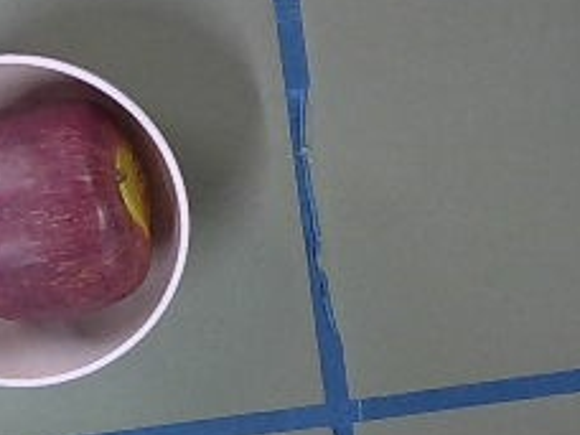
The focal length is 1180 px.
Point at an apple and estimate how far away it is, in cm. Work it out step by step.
Position in the image: (36, 192)
Edge pixels: (18, 107), (56, 317)
Apparent size = √((56 - 18)² + (317 - 107)²) = 213 px
Actual size ≈ 7.3 cm
Distance from the camera = focal length · actual size / apparent size = 1180 · 7.3 / 213 = 40.4 cm
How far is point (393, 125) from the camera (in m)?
0.458
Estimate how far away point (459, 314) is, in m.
0.474
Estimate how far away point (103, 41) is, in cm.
45.2
